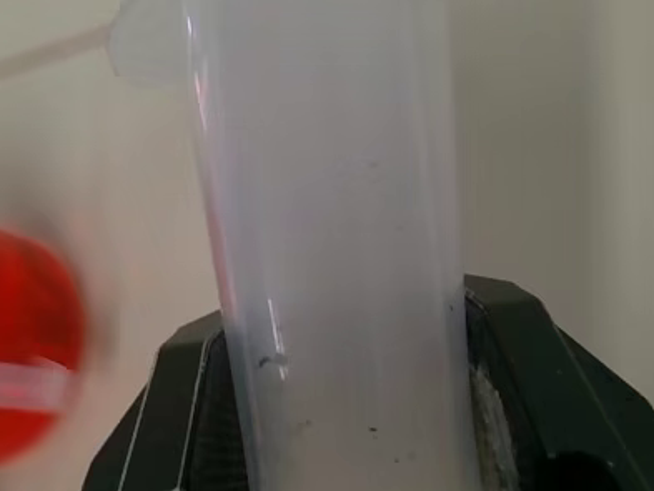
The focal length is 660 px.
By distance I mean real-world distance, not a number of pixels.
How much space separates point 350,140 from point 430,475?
1.66 inches

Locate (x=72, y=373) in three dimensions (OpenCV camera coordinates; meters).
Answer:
(-0.064, 0.032, 0.159)

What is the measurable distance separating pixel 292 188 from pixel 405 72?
0.76 inches

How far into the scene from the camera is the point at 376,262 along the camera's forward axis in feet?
0.262

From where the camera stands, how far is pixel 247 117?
0.262 feet

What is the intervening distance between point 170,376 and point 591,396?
4.5 centimetres

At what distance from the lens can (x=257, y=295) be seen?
0.079 m

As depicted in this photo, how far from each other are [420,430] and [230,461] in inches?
0.92

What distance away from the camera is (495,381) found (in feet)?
0.243

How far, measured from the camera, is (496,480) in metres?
0.075

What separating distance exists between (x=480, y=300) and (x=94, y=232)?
11.3 centimetres

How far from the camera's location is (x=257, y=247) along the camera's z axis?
8.0 cm

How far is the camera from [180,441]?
0.214ft

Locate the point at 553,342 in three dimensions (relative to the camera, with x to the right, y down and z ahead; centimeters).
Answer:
(2.4, 1.0, 7.2)

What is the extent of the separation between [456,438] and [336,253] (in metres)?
0.028

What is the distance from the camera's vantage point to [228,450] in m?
0.076

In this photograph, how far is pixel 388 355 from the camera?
7.9 cm

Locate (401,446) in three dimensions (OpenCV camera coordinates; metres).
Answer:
(0.009, 0.025, 0.080)
